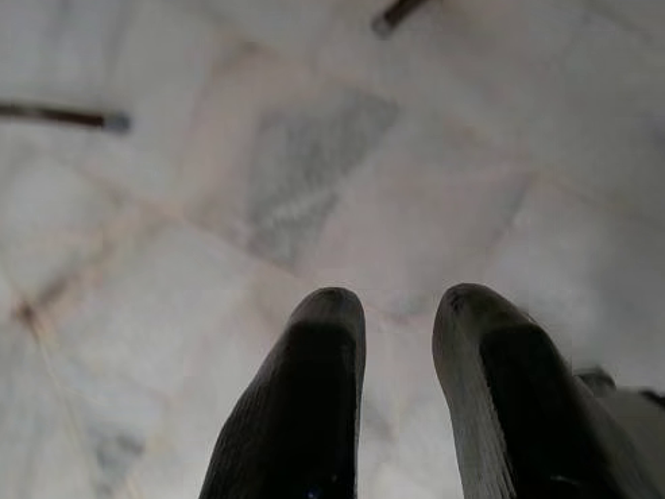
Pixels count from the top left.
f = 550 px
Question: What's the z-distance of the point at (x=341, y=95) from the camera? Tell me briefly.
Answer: Approximately 28.8 inches.

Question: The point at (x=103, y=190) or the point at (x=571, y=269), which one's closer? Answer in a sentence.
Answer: I'd say the point at (x=571, y=269).

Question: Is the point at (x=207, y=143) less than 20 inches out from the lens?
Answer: No.

